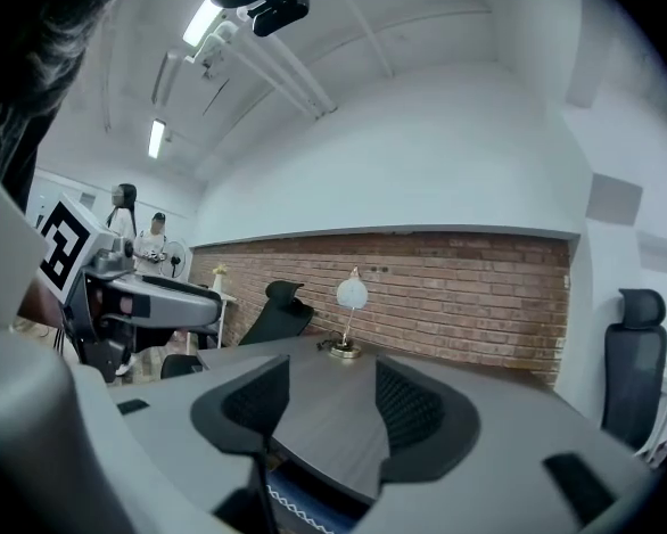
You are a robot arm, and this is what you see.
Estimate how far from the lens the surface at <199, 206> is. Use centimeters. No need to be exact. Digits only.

344

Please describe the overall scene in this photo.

The photo shows a wide-angle view of an indoor room with white upper walls and a lower section of brick. Dark gripper fingers extend over a grey table on which a small lamp stands, and dark office chairs are visible nearby. In the background on the left, people stand near a fan, and there is a black-and-white marker on a piece of equipment.

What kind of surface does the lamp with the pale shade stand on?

A grey tabletop.

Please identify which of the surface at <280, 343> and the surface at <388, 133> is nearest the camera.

surface at <280, 343>

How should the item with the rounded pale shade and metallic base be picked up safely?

Grip the stem or base gently, avoiding the shade.

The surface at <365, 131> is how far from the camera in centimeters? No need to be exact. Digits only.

108

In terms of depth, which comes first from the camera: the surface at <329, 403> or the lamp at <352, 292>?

surface at <329, 403>

